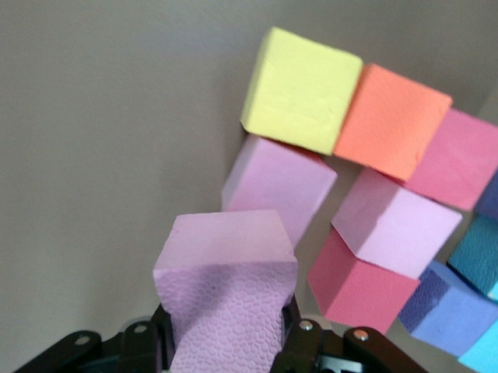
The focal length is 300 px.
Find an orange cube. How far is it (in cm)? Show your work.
Location: (393, 120)
Opposite edges: (375, 170), (409, 79)
Size in the image = sqrt((409 - 375)^2 + (170 - 79)^2) = 97 px
Actual size: about 5.9 cm
Distance = focal length * actual size / size in the image = 300 * 5.9 / 97 = 18.2 cm
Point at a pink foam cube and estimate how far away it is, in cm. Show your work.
Location: (226, 284)
Opposite edges: (156, 291), (292, 291)
Size in the image = 292 - 156 = 136 px
Actual size: about 5.7 cm
Distance = focal length * actual size / size in the image = 300 * 5.7 / 136 = 12.6 cm
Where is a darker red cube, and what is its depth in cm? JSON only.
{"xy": [362, 287], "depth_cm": 23.5}
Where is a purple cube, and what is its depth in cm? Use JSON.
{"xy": [447, 306], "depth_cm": 24.9}
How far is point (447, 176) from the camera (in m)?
0.21
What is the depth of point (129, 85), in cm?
23.1
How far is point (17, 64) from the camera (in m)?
0.22
